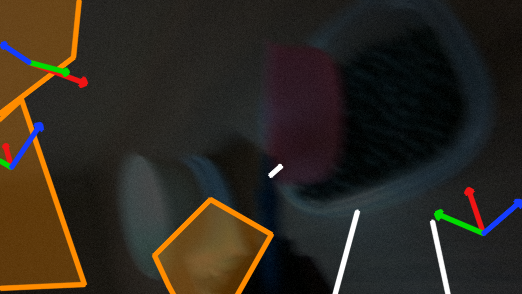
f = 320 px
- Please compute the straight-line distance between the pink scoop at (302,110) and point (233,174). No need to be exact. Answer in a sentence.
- My estimate is 311 mm.
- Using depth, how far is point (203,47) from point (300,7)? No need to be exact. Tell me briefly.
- ~197 mm
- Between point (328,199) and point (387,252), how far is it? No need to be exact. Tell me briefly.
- 88 mm
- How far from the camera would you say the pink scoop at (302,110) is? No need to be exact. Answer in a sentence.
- It's about 141 mm away.
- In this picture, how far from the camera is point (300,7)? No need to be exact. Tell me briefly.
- Depth: 327 mm.
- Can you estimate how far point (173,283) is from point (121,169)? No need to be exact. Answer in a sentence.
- I'd say 355 mm.
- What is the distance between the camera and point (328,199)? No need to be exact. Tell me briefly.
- 233 mm from the camera.
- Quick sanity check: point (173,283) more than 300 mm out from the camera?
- yes
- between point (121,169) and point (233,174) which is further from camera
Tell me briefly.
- Farther: point (121,169)
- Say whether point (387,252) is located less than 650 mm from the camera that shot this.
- yes
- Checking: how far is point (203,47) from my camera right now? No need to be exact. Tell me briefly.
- Depth: 479 mm.
